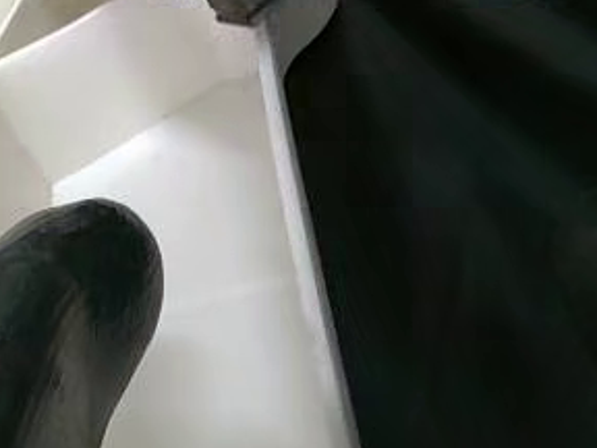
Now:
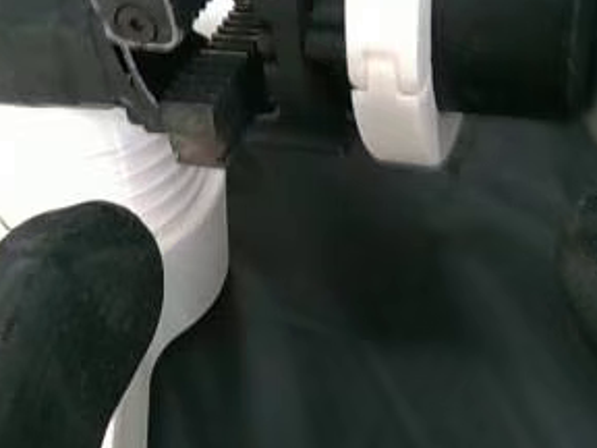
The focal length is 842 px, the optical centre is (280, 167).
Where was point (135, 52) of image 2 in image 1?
moved
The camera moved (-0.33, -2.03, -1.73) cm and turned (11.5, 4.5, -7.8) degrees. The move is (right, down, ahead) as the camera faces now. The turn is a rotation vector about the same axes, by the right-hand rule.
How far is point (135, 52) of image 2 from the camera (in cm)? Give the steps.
In image 1: it moved, so can't triangulate
Depth by eye ≈ 12.1 cm
